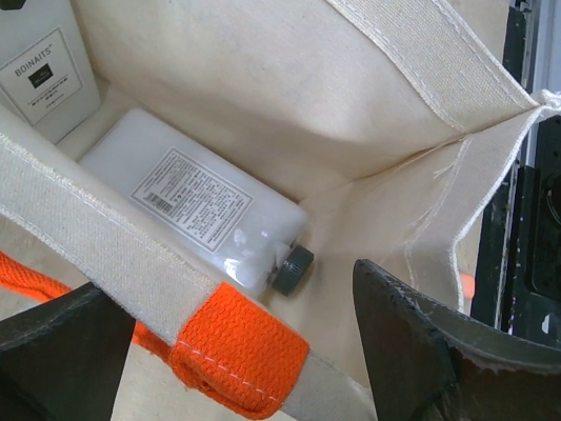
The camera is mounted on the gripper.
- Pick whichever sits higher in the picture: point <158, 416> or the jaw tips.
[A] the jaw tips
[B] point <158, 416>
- A
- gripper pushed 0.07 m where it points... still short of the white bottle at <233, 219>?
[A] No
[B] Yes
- B
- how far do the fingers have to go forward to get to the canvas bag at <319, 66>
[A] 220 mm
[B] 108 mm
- B
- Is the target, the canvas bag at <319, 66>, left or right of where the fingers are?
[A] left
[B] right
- B
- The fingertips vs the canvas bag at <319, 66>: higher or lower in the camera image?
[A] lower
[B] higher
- A
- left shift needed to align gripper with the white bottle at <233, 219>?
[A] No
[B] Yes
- B
